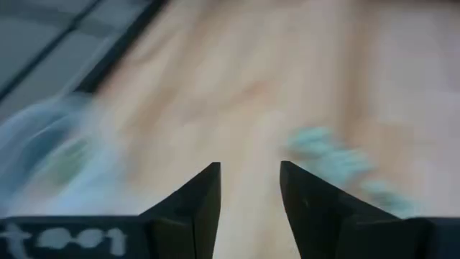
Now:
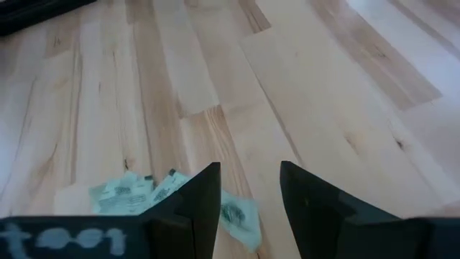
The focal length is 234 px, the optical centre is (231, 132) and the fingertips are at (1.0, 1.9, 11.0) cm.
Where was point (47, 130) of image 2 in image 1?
[257, 64]
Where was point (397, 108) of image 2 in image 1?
out of view
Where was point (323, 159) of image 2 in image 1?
out of view
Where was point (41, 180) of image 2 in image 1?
[247, 97]
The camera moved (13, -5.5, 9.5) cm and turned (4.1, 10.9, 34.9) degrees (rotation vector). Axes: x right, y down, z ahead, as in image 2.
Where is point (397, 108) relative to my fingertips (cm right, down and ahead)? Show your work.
In image 1: out of view, so can't triangulate
Depth by eye ≈ 19.4 cm
Right of the camera ≈ 14.0 cm
Down from the camera ≈ -1.9 cm
Offset = (right, down, depth) - fingertips = (14.0, -1.9, 19.4) - (1.0, 1.9, 11.0) = (13.0, -3.8, 8.4) cm
Between the fingers? no
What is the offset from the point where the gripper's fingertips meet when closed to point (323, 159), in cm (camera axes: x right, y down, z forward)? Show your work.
In image 1: out of view, so can't triangulate
Depth by eye ≈ 18.5 cm
Right of the camera = (x - centre x) · depth / focal length = (323 - 231) · 18.5 / 234 = 7.3 cm
Down from the camera = (y - centre y) · depth / focal length = (159 - 132) · 18.5 / 234 = 2.1 cm
Offset = (right, down, depth) - fingertips = (7.3, 2.1, 18.5) - (1.0, 1.9, 11.0) = (6.3, 0.2, 7.5) cm
Between the fingers? no
